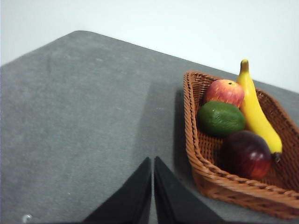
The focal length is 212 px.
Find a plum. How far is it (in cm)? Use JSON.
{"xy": [247, 153], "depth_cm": 26.0}
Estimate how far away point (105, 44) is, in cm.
63.1
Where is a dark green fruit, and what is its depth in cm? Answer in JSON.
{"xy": [220, 117], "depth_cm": 32.7}
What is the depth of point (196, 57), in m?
0.702
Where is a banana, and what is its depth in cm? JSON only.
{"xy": [257, 112], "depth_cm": 37.7}
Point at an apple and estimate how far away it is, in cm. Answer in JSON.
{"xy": [225, 92], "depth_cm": 37.3}
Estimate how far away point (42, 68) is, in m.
0.409
